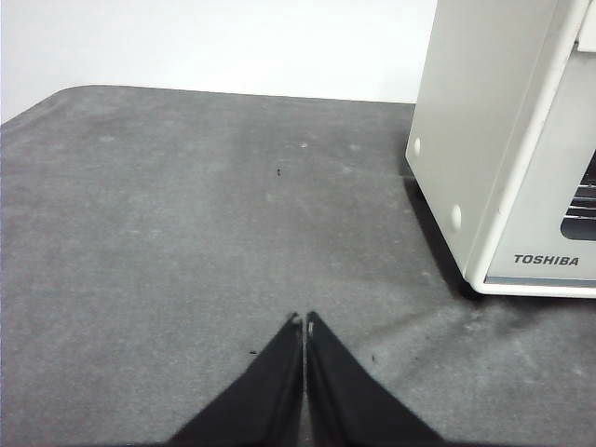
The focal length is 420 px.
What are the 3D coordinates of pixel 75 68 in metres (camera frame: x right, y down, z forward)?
(-0.352, -0.239, 0.653)

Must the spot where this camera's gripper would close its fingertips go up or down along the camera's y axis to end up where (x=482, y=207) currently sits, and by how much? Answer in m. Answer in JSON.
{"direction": "up", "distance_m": 0.040}

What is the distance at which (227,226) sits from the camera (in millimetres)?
365

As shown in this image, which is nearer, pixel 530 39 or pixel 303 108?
pixel 530 39

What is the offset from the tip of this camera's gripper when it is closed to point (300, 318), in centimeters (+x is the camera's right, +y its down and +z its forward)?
(-0.4, 3.3, 15.6)

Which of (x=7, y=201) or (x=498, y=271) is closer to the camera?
(x=498, y=271)

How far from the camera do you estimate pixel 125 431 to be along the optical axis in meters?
0.21

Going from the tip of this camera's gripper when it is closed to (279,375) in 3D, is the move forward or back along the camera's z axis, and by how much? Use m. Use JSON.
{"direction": "back", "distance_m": 0.038}

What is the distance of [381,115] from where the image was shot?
635 millimetres

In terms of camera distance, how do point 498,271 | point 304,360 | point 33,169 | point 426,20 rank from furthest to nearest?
point 426,20
point 33,169
point 498,271
point 304,360

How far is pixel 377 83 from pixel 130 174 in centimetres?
42.0

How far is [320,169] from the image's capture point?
47.0 centimetres

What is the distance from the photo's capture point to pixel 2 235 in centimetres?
33.7

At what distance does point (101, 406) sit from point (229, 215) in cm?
19.3

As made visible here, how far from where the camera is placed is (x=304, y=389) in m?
0.11

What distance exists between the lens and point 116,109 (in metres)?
0.59

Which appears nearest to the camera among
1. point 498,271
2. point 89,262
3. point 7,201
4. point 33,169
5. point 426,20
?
point 498,271

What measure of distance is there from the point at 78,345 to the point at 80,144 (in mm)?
311

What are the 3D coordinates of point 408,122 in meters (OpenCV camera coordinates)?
(0.151, -0.148, 0.618)

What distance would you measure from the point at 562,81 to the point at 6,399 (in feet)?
1.05

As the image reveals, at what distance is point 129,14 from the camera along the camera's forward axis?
613 millimetres

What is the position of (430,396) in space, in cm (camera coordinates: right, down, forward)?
(7.0, 9.6, 23.6)

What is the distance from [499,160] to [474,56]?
0.272ft

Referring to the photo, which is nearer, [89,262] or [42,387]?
[42,387]

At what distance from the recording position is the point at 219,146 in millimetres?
508

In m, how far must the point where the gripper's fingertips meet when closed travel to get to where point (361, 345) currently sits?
0.15

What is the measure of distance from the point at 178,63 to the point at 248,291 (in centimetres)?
48.5
